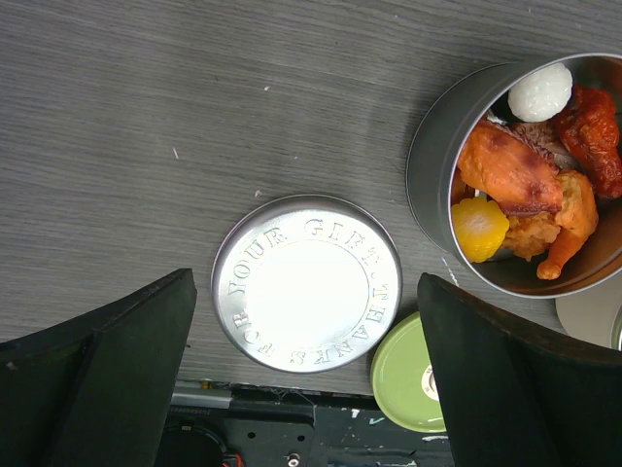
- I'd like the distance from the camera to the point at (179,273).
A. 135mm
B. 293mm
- A
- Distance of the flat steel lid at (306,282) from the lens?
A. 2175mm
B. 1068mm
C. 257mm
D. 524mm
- C
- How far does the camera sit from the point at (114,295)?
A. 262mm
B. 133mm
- A
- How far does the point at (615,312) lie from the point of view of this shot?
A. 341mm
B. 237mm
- B
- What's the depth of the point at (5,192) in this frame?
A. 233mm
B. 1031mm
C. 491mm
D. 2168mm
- A
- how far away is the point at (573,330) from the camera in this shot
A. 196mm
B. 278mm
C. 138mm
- B
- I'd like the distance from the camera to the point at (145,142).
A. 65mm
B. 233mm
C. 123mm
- B
